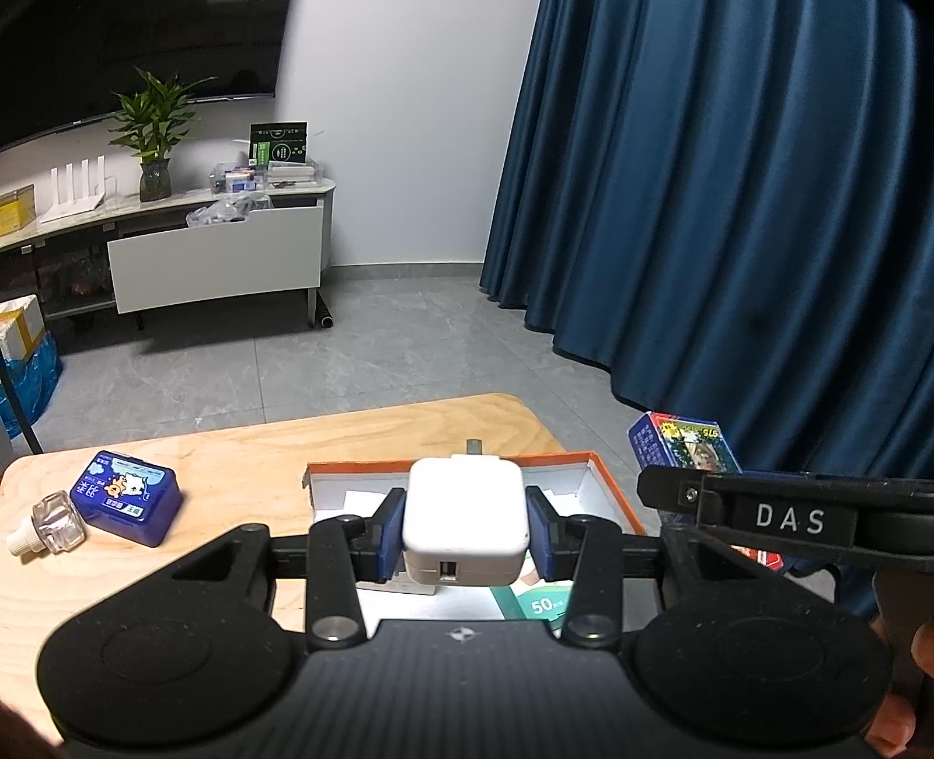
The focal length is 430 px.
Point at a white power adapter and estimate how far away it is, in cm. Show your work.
Location: (466, 514)
Edges: (403, 520), (527, 520)
Span in the image = 527 - 403 = 124 px
Physical span ~ 3.8 cm
Distance from the camera = focal length * physical span / span in the image = 430 * 3.8 / 124 = 13.2 cm
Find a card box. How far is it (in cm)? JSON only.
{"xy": [683, 444], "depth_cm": 18.3}
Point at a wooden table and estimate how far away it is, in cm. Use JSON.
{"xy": [246, 462], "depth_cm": 34.0}
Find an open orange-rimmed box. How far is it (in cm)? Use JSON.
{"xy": [613, 491], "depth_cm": 32.4}
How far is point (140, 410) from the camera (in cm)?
88.0
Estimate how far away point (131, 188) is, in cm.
102.1
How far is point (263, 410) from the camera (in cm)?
98.6
